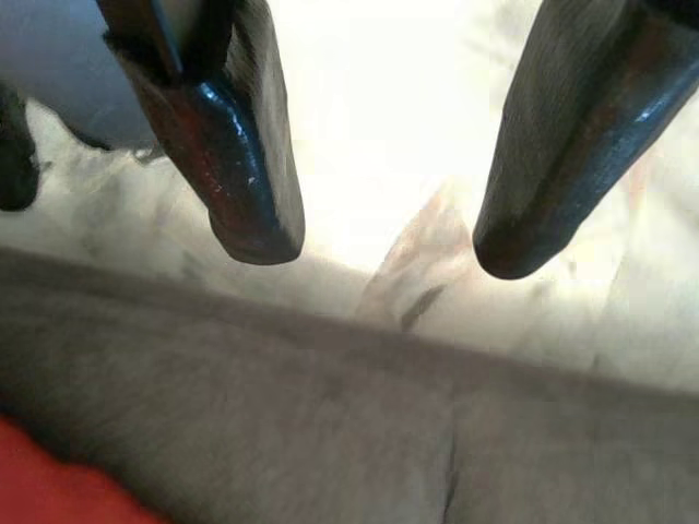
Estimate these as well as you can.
The spot at 339,105 is more remote from the camera than the red pillow @ 54,497 by forty-five centimetres.
For the spot at 262,376 versus the spot at 378,158, closer to the camera is the spot at 262,376.
Of the spot at 642,362 and the spot at 366,280, the camera is farther from the spot at 642,362.
The estimated depth of the spot at 442,296 from the camera is seventy-four centimetres.
As far as I can tell, the spot at 425,175 is sixty-nine centimetres from the camera.
